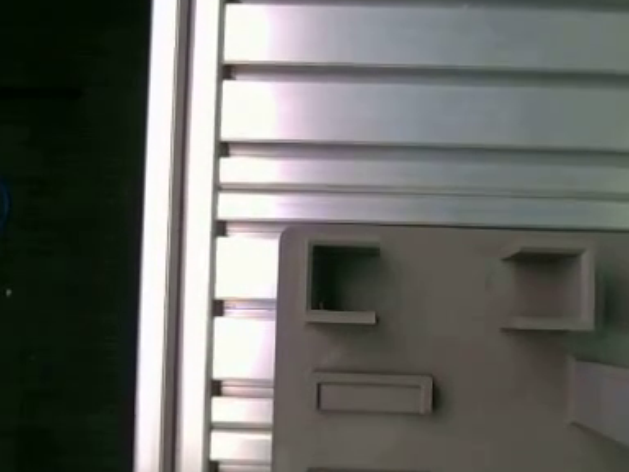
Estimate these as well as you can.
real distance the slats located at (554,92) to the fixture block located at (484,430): 17.2 cm
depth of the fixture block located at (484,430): 30.1 cm
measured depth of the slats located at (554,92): 32.7 cm
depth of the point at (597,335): 30.3 cm
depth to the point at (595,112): 32.4 cm
